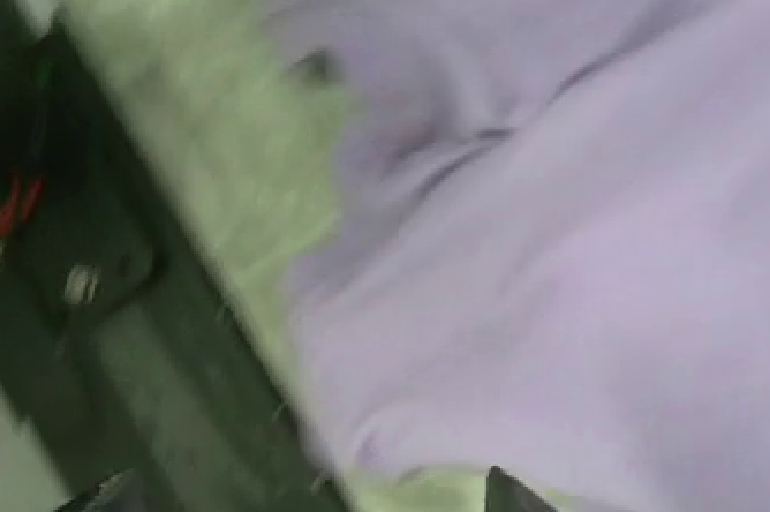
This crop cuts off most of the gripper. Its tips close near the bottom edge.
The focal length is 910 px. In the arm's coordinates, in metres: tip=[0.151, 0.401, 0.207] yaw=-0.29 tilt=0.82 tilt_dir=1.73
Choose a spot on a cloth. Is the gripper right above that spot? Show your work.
Cloth: at (697, 247)
Going straight down, the gripper lands at: (558, 357)
Error right in the picture ≈ 0.045 m
Error up in the picture ≈ 0.039 m
Picture right, in the arm's axes = (cos(yaw), sin(yaw)) = (cos(-0.29), sin(-0.29)) = (0.958, -0.286)
Picture up, in the arm's axes = (-sin(yaw), cos(yaw)) = (0.286, 0.958)
Move = error right * picture right + error up * picture up = 0.045 * (0.958, -0.286) + 0.039 * (0.286, 0.958) = (0.054, 0.024) m
Goal = tip + move = (0.151, 0.401) + (0.054, 0.024) = (0.205, 0.425) m
Distance to move = sqrt(0.054^2 + 0.024^2) = 0.059 m
Lined up (within 0.02 m)? 0.059 >= 0.02, so no
